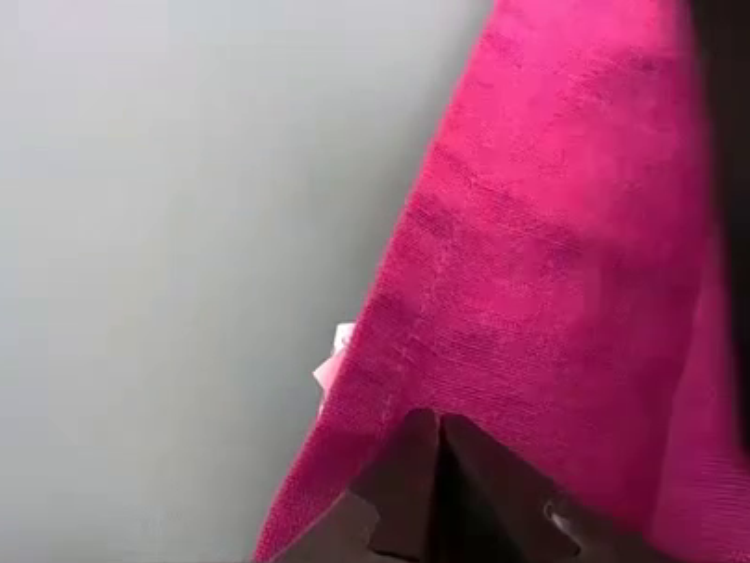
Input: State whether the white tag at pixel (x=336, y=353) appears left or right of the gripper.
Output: Left
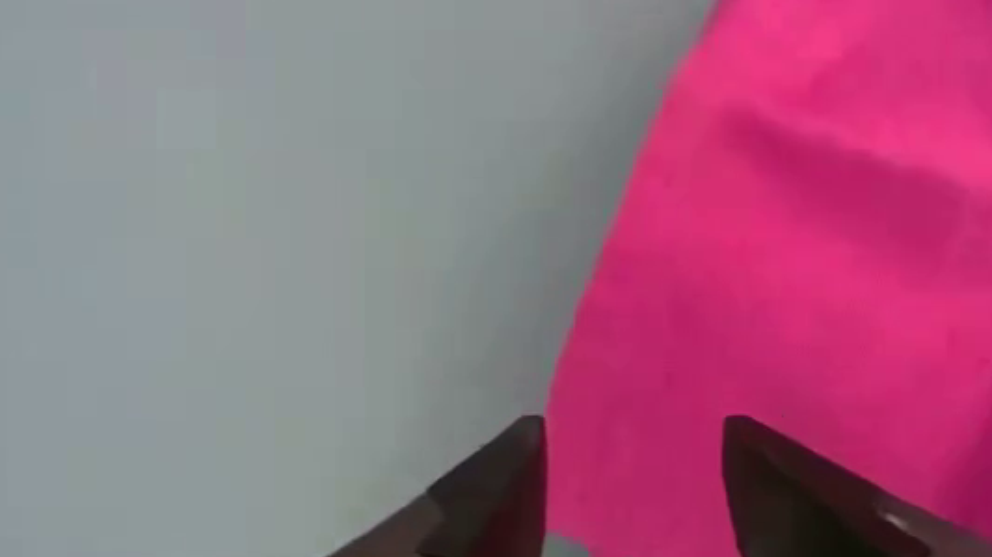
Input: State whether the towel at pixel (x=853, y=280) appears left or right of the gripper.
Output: Right
